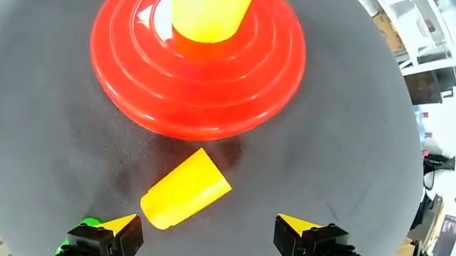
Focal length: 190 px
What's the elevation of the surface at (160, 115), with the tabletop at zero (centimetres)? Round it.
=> 2 cm.
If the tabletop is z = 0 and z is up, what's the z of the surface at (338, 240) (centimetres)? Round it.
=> 8 cm.
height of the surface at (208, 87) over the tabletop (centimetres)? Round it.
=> 2 cm.
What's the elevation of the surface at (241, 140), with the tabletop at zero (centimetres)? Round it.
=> 0 cm.
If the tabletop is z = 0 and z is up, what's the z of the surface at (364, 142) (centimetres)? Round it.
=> 0 cm.
